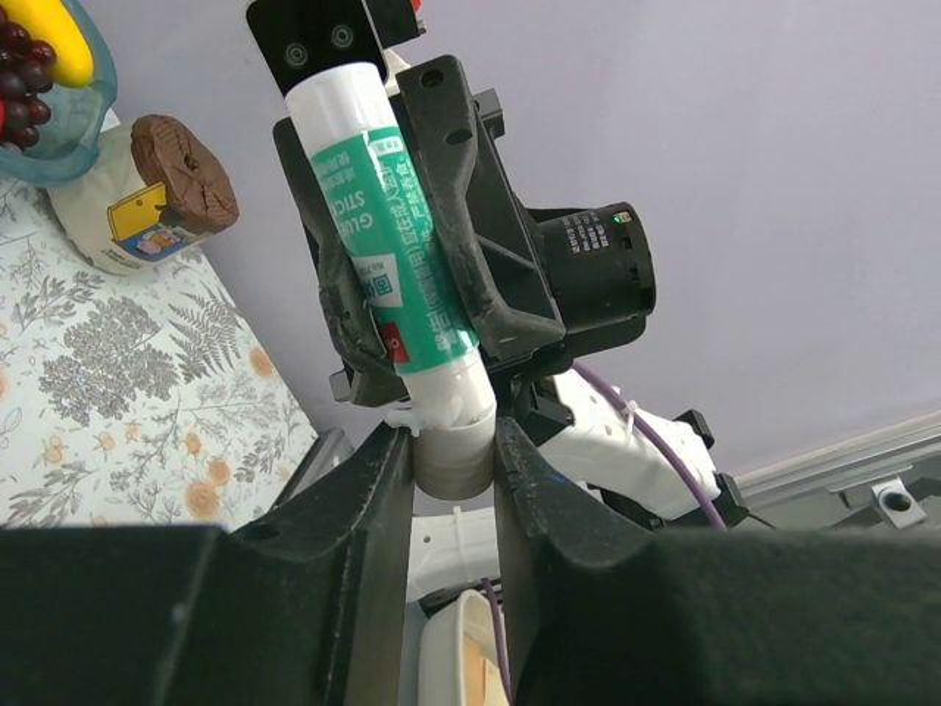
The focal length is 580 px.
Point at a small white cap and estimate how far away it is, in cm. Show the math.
Position in the image: (341, 103)
Edges: (292, 122), (384, 89)
Apparent size = sqrt((384 - 292)^2 + (122 - 89)^2) = 98 px
True size ≈ 1.9 cm
Distance = focal length * true size / apparent size = 580 * 1.9 / 98 = 11.2 cm
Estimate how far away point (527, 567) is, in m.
0.080
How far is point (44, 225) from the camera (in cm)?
49.2
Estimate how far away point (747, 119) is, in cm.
60.8
